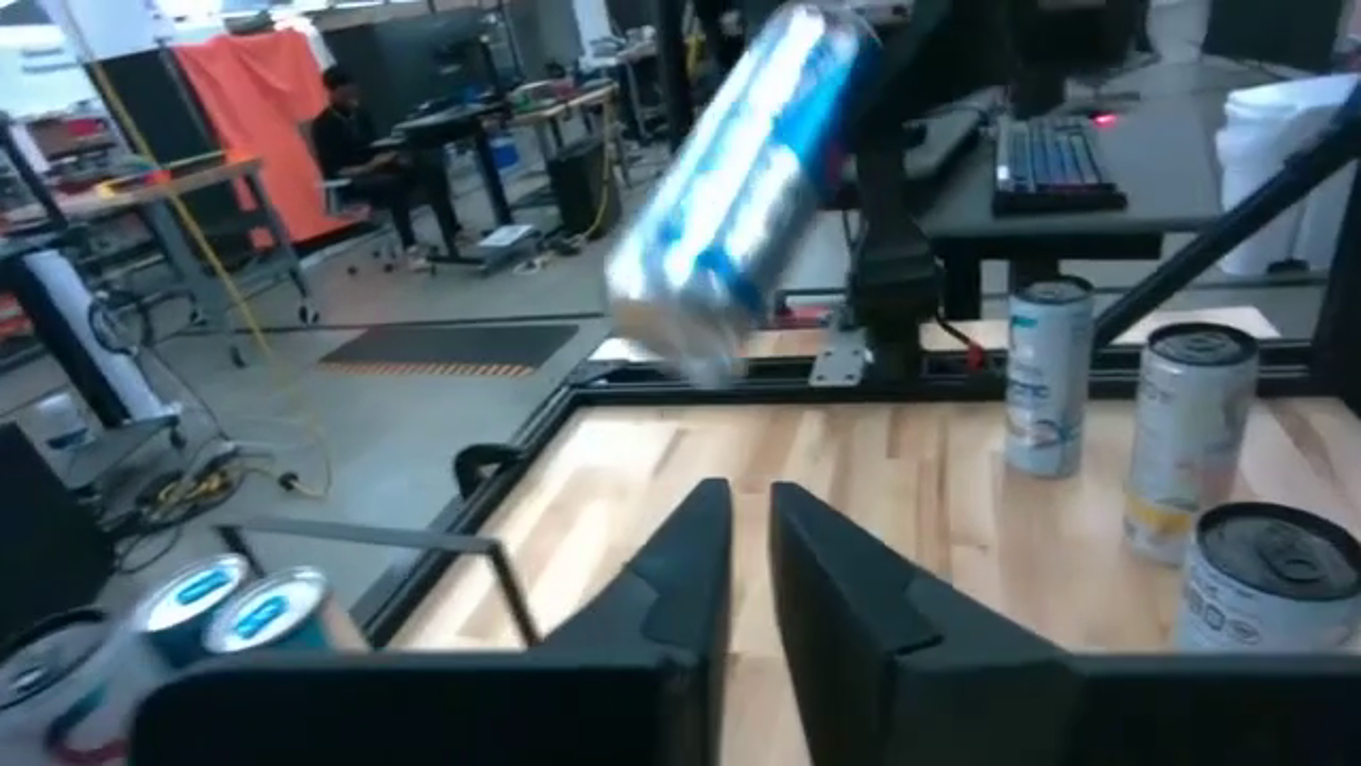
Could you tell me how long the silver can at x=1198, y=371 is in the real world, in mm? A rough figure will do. 159
